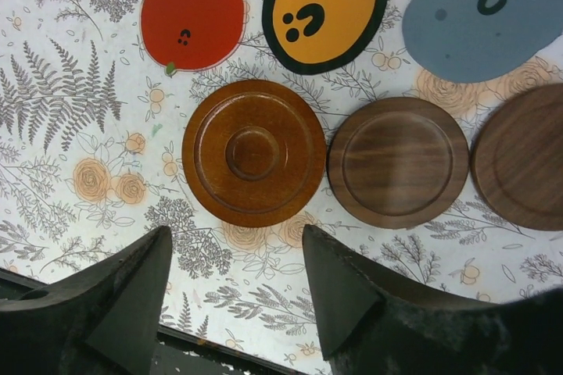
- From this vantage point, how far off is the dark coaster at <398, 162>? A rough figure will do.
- The dark coaster at <398, 162> sits about 0.23 m away.
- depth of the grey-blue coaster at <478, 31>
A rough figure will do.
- Roughly 0.21 m from the viewpoint.
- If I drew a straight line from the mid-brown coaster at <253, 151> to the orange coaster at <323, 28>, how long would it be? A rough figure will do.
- About 0.10 m, straight-line.
